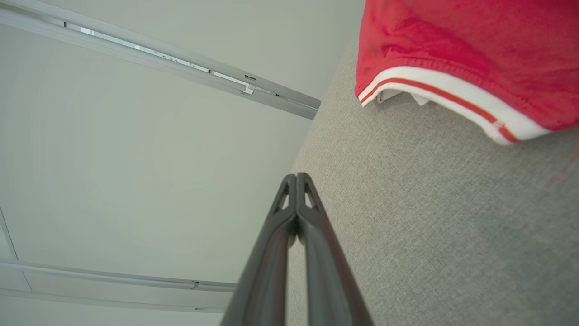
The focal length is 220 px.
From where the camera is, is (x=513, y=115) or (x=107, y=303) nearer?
(x=513, y=115)

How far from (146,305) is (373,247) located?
1214 mm

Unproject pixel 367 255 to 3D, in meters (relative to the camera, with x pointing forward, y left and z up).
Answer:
(0.197, -0.069, -0.083)

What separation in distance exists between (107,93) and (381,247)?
73.7 cm

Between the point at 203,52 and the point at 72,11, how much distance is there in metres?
0.31

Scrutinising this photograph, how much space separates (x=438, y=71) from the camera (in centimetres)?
13.3

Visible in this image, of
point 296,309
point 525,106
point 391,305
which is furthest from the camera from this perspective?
point 296,309

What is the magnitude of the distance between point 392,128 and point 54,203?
3.323 ft

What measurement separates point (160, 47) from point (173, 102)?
13.9cm

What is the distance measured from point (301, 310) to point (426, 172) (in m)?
0.24

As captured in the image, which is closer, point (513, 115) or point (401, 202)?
point (513, 115)

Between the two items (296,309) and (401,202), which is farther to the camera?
(296,309)

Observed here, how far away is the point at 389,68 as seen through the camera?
0.535 ft

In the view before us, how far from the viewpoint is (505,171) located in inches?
4.65

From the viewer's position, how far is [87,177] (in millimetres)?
676

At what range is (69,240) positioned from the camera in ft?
2.53

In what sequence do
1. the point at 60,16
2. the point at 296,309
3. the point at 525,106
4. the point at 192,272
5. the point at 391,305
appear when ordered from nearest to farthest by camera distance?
the point at 525,106 → the point at 391,305 → the point at 296,309 → the point at 60,16 → the point at 192,272

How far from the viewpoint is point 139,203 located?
2.462 ft

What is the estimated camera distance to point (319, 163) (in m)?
0.32

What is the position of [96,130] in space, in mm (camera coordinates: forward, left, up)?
(620, 553, 89)

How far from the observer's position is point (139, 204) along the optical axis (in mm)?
752

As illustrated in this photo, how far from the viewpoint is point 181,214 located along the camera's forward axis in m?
0.80

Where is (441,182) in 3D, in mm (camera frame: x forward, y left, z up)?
(150, -103, -14)
